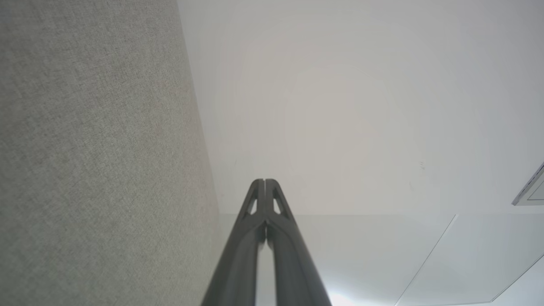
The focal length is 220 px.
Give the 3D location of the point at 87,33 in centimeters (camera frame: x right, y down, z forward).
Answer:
(-13.1, -8.5, 14.5)

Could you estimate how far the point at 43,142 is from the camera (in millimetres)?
119

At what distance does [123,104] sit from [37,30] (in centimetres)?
7.5

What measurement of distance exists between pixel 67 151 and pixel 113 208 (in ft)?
0.194

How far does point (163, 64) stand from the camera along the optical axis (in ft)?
0.819

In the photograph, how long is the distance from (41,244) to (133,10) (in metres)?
0.203

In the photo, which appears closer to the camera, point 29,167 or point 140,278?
point 29,167

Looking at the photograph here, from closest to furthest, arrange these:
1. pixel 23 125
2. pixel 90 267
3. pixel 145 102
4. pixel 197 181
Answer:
pixel 23 125 → pixel 90 267 → pixel 145 102 → pixel 197 181

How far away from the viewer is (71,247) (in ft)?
0.450

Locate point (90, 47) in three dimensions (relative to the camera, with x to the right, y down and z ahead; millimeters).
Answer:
(-131, -76, 149)

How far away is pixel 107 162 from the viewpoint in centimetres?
16.5

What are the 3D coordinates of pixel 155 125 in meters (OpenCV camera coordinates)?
(-0.123, -0.030, 0.228)

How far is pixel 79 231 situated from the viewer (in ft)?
0.469

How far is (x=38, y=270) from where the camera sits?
0.384 ft

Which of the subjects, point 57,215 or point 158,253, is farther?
point 158,253

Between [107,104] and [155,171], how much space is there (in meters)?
0.085

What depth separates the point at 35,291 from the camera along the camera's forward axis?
0.380 feet

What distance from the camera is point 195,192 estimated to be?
34.1cm

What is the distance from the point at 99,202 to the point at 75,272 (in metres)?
0.048

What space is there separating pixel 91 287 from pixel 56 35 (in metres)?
0.173

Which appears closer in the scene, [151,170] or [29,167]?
[29,167]

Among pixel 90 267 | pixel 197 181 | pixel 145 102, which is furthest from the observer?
pixel 197 181

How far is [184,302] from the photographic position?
287 mm
